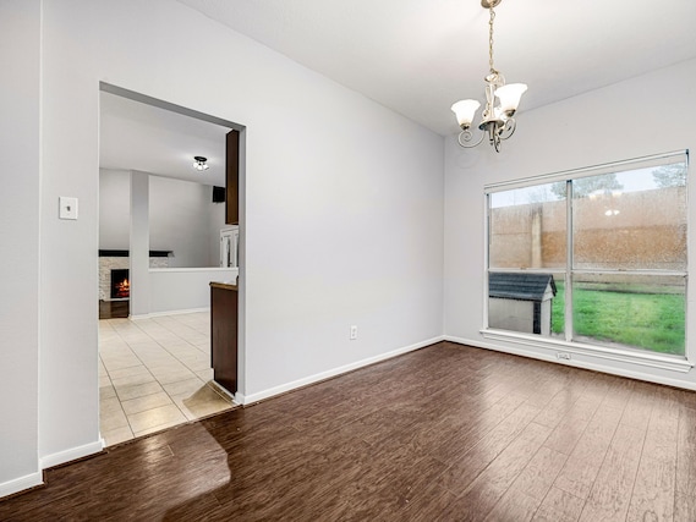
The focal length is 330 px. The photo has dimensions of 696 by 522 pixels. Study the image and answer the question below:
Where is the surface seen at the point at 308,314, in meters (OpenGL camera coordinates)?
(-0.35, -0.49, -2.99)

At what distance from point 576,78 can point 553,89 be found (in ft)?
0.75

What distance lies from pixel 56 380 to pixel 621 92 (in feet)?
16.2

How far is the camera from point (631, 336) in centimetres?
312

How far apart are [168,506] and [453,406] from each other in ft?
6.25

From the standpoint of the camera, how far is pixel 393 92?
3.37 m

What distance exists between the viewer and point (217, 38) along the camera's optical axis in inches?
95.2

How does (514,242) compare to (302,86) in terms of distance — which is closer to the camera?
(302,86)

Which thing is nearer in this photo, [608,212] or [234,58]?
[234,58]

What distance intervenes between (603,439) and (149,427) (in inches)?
117

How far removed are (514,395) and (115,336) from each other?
17.3 feet

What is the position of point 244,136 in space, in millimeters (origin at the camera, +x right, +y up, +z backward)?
(-807, 975, -2586)

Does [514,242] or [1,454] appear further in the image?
[514,242]

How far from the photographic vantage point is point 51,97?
1816 millimetres

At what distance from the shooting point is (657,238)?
2934 mm

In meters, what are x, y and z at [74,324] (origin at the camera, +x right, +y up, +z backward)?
(-1.53, -0.36, -1.89)

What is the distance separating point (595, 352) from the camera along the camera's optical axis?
3.21 meters

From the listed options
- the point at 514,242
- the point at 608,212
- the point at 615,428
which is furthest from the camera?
the point at 514,242

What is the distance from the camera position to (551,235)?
363cm

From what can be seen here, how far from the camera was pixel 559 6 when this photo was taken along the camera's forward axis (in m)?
2.13

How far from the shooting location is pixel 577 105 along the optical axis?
3312 mm

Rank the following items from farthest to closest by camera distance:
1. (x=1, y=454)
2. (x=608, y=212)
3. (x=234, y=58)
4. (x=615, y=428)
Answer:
(x=608, y=212)
(x=234, y=58)
(x=615, y=428)
(x=1, y=454)

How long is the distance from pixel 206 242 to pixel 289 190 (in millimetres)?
7671
